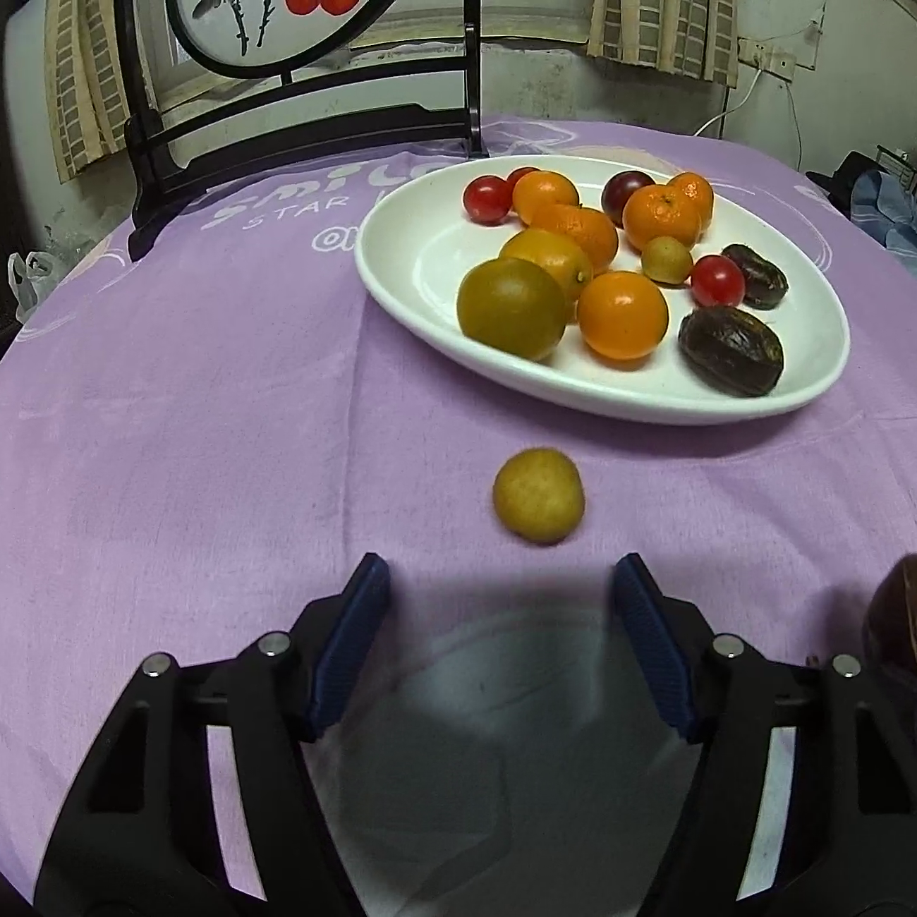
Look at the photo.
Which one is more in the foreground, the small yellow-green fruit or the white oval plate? I'd say the small yellow-green fruit.
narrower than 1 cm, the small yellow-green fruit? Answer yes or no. No.
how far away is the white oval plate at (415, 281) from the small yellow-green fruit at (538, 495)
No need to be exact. About 13 cm apart.
